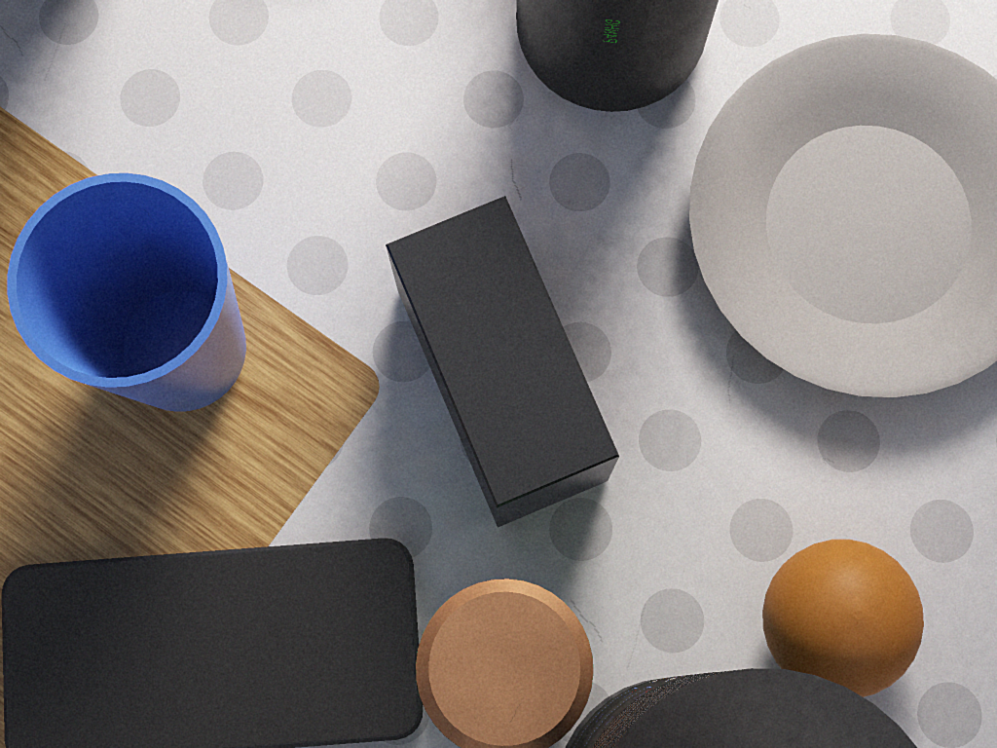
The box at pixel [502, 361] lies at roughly 588 mm from the camera.
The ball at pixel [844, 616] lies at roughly 586 mm from the camera.
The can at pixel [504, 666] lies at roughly 507 mm from the camera.
